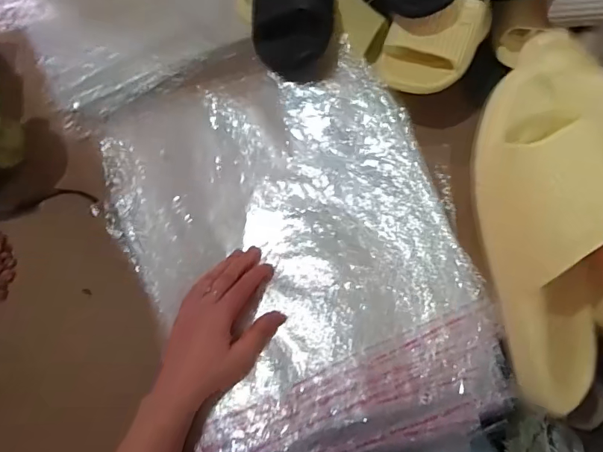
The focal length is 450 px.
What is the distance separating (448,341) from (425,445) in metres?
0.11

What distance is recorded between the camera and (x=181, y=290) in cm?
51.6

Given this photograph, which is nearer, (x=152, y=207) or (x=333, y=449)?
(x=333, y=449)

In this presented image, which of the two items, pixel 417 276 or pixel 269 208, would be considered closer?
pixel 417 276

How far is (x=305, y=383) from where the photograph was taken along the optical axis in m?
0.47

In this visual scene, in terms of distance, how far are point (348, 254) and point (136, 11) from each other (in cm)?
48.4

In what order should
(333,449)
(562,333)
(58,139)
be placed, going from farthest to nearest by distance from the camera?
1. (58,139)
2. (333,449)
3. (562,333)

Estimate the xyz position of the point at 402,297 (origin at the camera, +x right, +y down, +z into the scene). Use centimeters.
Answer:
(11.1, 7.8, 48.0)

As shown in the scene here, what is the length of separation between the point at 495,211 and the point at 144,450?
385 millimetres

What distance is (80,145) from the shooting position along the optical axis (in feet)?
1.97

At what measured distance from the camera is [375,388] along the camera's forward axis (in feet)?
1.51

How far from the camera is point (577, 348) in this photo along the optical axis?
332mm

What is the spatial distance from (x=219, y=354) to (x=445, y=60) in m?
0.41

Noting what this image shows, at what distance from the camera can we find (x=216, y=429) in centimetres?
46.5

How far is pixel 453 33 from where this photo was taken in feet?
1.64

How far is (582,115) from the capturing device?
0.29 metres

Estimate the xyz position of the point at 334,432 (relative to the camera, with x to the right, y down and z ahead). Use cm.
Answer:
(3.6, 21.0, 45.9)

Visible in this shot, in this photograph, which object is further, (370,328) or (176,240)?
(176,240)

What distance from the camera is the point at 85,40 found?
0.65 meters

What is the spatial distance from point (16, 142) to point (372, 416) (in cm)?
52.4

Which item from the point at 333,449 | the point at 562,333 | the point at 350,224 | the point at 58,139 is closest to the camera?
the point at 562,333

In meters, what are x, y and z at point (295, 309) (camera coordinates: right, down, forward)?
(-0.004, 0.092, 0.498)

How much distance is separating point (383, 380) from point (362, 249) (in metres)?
0.14
